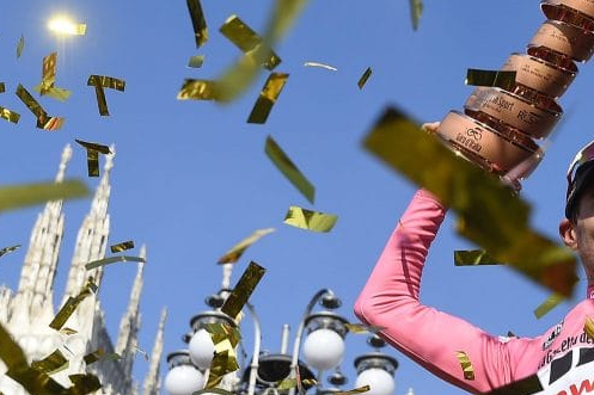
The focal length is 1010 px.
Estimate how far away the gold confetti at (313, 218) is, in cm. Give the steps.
Endpoints: (285, 214), (334, 226)
Actual size ≈ 12.3 cm
Size in pixels = √((334 - 285)² + (226 - 214)²) = 50 px
Distance = focal length × actual size / size in pixels = 1010 × 12.3 / 50 = 248.5 cm
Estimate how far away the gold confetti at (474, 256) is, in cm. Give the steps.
Endpoints: (454, 263), (498, 261)
Actual size ≈ 11.4 cm
Size in pixels = √((498 - 454)² + (263 - 261)²) = 44 px
Distance = focal length × actual size / size in pixels = 1010 × 11.4 / 44 = 261.7 cm
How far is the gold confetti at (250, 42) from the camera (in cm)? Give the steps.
Endpoints: (224, 21), (278, 66)
Actual size ≈ 16.9 cm
Size in pixels = √((278 - 224)² + (66 - 21)²) = 70 px
Distance = focal length × actual size / size in pixels = 1010 × 16.9 / 70 = 243.8 cm
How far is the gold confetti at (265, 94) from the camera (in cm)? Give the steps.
Endpoints: (281, 72), (253, 124)
Actual size ≈ 14.8 cm
Size in pixels = √((281 - 253)² + (124 - 72)²) = 59 px
Distance = focal length × actual size / size in pixels = 1010 × 14.8 / 59 = 253.4 cm
